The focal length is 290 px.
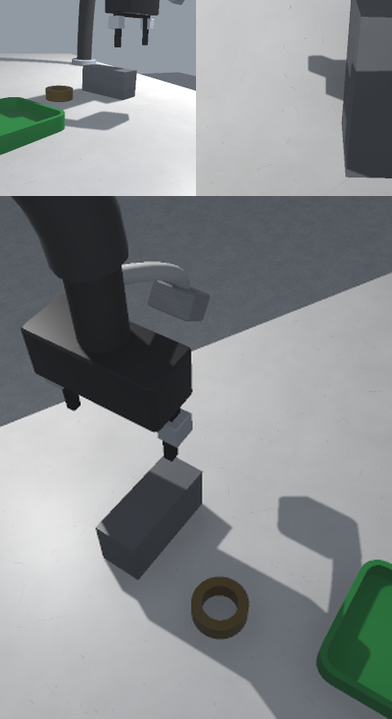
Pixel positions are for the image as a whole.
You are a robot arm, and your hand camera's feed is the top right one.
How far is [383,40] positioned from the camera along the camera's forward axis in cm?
13.2

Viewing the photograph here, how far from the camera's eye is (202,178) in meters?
0.281

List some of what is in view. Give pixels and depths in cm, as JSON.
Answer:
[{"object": "block", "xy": [391, 78], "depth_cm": 14.3}]

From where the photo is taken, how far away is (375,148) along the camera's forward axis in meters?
0.171

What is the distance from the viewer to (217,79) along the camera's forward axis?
0.217 metres

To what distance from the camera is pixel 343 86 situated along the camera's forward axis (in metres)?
0.211

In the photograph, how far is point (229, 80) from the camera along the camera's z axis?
21.6cm

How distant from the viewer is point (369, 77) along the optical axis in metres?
0.144

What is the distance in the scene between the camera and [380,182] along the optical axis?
266 mm
